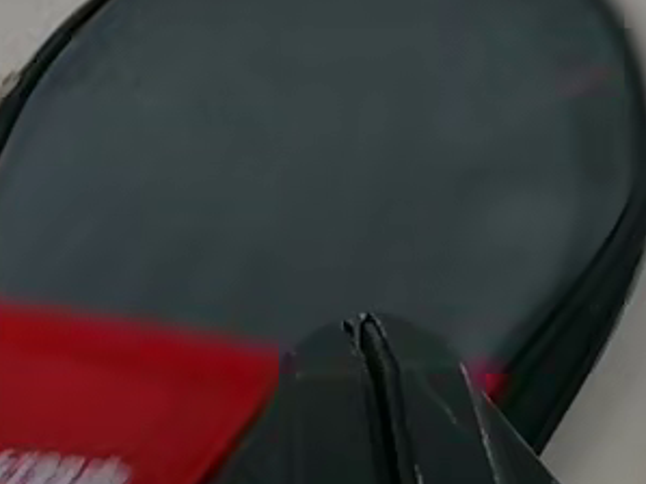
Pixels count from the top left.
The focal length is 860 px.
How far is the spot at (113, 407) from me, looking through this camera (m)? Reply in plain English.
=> The spot at (113, 407) appears at a camera distance of 0.171 meters.
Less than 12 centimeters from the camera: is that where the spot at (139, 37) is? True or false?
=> False.
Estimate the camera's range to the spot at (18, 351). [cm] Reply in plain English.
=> From the lens, the spot at (18, 351) is about 18.6 centimeters away.
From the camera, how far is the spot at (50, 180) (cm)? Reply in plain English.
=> In this image, the depth of the spot at (50, 180) is roughly 22.4 centimeters.
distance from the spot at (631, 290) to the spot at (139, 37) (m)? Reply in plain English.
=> distance from the spot at (631, 290) to the spot at (139, 37) is roughly 0.157 meters
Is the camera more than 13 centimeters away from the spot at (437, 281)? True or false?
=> True.
